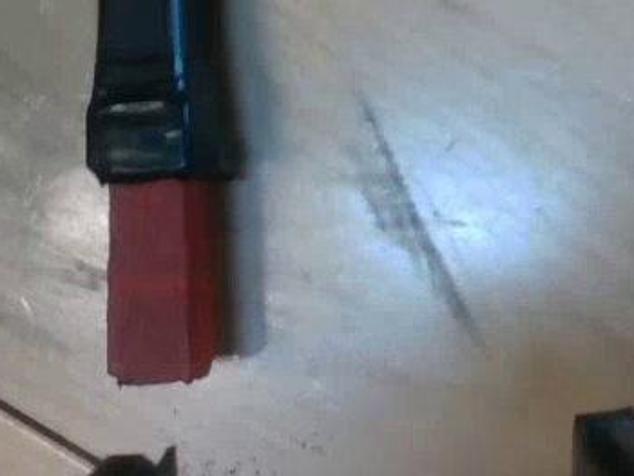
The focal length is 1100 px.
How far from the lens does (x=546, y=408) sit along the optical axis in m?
0.26

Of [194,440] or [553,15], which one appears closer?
[553,15]

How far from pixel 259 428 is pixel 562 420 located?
0.07 meters

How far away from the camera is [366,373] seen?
0.27 meters

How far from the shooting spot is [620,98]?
0.25 metres

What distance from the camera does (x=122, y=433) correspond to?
28.2 cm

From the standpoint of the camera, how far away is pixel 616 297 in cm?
25.0

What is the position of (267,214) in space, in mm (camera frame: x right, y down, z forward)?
(-12, -6, 270)

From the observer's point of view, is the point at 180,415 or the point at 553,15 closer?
the point at 553,15

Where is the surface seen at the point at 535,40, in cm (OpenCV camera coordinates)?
(5.0, -4.5, 25.3)

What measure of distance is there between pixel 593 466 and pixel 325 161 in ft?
0.51

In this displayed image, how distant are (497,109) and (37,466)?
14.8cm

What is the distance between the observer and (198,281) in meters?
0.25

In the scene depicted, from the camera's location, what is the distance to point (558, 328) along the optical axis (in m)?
0.25

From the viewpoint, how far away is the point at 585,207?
0.25m

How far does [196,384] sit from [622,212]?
0.364ft

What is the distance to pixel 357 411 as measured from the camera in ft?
0.87

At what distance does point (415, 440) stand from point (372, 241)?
49 millimetres

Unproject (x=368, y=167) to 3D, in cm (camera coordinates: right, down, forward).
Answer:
(1.2, -1.7, 26.3)

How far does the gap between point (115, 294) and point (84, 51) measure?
6.7 centimetres
